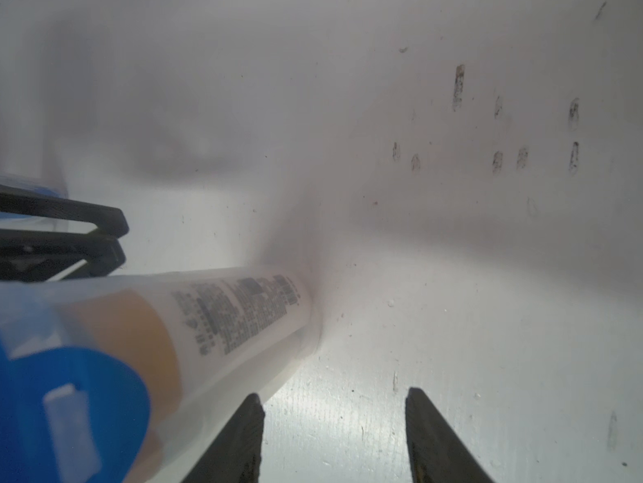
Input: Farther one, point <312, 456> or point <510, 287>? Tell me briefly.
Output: Point <312, 456>, by depth.
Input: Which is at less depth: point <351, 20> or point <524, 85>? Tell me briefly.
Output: point <524, 85>
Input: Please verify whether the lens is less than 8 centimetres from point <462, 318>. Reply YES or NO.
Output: NO
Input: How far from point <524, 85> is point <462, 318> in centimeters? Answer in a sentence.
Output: I get 11.4 centimetres.
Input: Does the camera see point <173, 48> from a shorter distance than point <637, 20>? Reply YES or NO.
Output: NO
